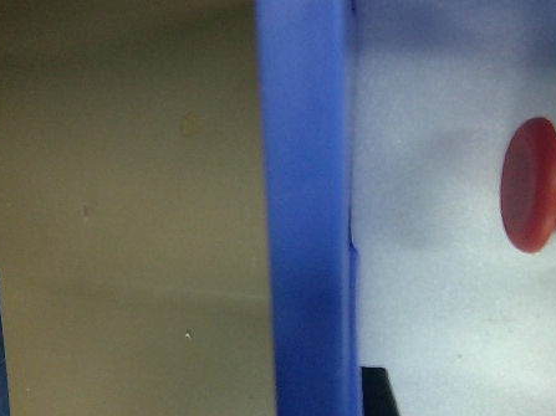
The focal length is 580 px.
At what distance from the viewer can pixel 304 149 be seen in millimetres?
78

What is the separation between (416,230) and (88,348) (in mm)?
158

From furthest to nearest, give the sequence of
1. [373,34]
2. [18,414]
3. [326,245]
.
[18,414] → [373,34] → [326,245]

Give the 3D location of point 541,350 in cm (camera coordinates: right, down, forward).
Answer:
(8.9, 4.9, 19.2)

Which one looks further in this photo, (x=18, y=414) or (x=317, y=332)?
(x=18, y=414)

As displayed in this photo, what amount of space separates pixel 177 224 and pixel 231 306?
0.04 metres

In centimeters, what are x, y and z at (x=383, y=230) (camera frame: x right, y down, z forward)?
(3.5, 0.7, 19.1)

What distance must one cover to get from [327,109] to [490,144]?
12.0 cm

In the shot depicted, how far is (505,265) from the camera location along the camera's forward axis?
0.19m

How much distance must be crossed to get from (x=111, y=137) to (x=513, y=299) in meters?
0.17

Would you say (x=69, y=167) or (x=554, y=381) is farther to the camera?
(x=69, y=167)

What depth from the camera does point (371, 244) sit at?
19.3 cm

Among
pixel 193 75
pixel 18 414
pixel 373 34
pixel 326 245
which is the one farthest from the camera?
pixel 18 414

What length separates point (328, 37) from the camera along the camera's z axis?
7.5cm

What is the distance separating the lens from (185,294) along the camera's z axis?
247 mm

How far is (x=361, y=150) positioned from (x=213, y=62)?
7.4 cm

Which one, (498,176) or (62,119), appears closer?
(498,176)

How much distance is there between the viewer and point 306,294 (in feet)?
0.28

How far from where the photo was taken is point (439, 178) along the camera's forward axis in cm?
18.5

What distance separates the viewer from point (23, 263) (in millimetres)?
255

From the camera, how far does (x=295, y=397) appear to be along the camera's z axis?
0.293 feet

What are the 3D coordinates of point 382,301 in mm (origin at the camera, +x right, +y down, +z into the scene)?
(36, 32, 198)

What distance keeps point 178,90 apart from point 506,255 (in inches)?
5.36
